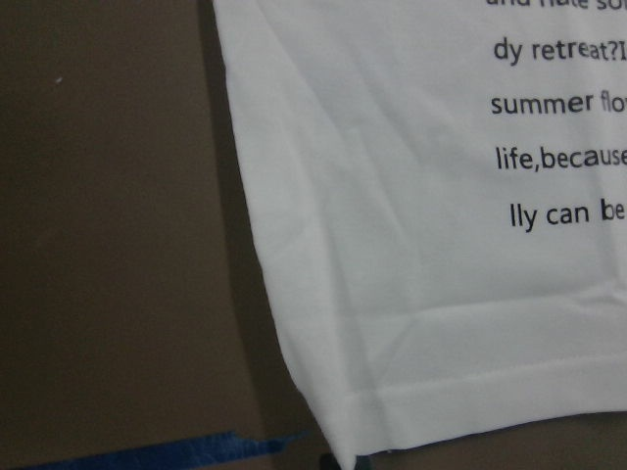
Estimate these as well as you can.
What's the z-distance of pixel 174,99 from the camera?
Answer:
6 inches
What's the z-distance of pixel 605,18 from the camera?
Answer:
8 inches
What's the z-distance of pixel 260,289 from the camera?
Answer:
6 inches
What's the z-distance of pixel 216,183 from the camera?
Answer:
6 inches
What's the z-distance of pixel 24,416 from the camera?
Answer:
6 inches
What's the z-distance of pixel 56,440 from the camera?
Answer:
6 inches
